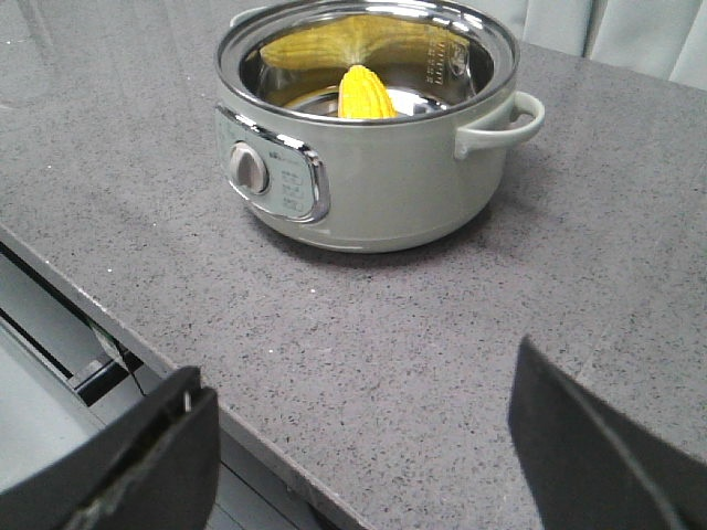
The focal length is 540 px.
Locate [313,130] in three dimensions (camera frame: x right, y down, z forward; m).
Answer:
(-0.024, -0.080, 0.359)

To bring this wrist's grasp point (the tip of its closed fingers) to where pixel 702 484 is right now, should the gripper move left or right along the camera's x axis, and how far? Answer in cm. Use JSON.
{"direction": "right", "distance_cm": 4.1}

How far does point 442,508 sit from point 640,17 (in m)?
0.617

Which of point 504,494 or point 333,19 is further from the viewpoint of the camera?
point 333,19

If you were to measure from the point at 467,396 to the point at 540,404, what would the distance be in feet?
0.888

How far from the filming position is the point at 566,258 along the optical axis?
1.469ft

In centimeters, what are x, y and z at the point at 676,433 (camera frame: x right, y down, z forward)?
(20.1, 11.1, 33.7)

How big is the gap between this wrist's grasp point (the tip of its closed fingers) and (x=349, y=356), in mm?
269

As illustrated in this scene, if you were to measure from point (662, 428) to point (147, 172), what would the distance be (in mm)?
485

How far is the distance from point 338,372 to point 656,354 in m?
0.220

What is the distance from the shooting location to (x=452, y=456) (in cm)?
32.8

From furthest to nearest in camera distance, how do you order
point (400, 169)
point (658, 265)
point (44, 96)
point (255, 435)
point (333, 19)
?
1. point (44, 96)
2. point (333, 19)
3. point (658, 265)
4. point (400, 169)
5. point (255, 435)

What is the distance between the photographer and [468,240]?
466 millimetres

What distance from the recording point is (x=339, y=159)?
0.366m

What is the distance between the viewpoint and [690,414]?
13.62 inches

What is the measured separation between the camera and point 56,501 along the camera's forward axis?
68 millimetres

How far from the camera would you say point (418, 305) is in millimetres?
414

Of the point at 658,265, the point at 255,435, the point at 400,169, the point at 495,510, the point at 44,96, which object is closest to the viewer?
the point at 495,510

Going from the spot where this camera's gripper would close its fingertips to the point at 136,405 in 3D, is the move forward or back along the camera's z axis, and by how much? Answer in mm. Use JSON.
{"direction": "back", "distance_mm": 20}

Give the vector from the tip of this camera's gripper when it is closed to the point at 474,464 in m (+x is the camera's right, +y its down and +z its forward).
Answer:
(0.071, 0.094, 0.208)

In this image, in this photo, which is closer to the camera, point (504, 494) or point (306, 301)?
point (504, 494)

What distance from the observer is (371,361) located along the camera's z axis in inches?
14.90

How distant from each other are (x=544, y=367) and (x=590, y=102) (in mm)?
608

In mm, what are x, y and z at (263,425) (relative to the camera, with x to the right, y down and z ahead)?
(-55, 110, 345)

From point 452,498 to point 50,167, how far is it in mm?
491

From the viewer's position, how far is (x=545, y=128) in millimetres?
593

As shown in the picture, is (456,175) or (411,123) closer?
(411,123)
